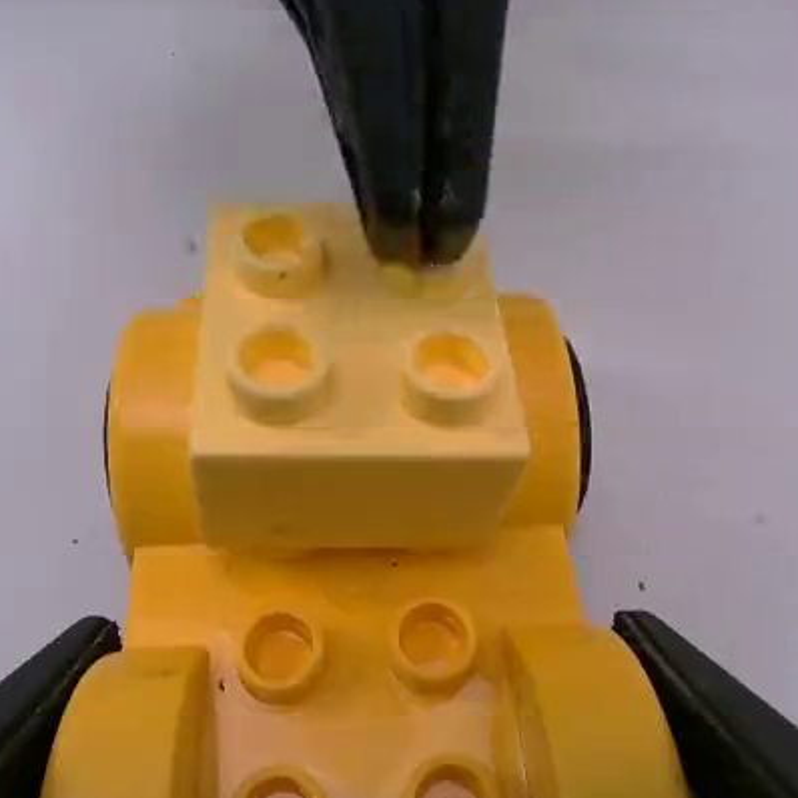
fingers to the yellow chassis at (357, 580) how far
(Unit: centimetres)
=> 1.3cm
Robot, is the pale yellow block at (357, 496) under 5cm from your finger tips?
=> yes
